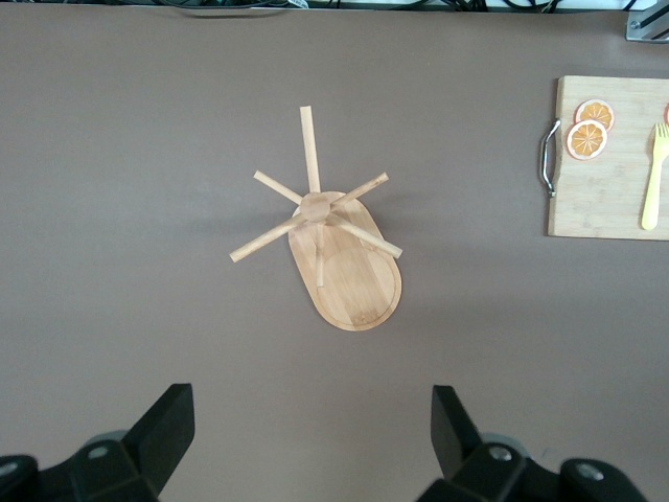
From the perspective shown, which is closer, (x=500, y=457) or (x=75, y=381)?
(x=500, y=457)

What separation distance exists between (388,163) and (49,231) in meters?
0.527

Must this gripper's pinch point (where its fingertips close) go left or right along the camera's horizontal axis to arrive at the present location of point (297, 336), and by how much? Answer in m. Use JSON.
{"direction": "left", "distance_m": 0.052}

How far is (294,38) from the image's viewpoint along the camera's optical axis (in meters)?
0.601

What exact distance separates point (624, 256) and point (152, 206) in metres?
0.739

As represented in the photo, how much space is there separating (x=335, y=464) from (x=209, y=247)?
40.0cm

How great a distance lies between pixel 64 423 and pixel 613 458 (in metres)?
0.884

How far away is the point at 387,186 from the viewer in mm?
619

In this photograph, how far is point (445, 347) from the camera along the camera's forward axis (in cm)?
63.8

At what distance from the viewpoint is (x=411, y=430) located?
0.647 meters

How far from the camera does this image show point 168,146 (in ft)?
1.997

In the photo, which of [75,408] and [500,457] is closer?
[500,457]

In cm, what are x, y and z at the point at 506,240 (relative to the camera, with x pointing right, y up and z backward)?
(26.2, 2.4, -62.8)

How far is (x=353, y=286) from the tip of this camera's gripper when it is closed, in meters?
0.457

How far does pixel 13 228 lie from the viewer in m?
0.612

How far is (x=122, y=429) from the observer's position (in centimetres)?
63.8

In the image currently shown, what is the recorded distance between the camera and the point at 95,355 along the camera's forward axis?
629mm

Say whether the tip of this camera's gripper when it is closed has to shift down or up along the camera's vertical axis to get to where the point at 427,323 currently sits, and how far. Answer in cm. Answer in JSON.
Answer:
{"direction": "down", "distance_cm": 4.4}

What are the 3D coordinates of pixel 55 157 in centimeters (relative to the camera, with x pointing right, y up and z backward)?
(-42.5, 14.8, -60.6)

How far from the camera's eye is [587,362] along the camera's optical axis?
2.111 ft

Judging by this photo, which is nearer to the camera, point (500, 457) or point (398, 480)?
point (500, 457)

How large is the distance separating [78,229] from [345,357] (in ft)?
1.490

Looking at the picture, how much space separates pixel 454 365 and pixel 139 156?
22.95 inches

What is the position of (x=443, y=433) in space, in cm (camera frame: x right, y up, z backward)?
(3.5, -5.9, -13.4)

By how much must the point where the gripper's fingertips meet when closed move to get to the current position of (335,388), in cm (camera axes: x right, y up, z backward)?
(0.6, -14.8, -47.5)
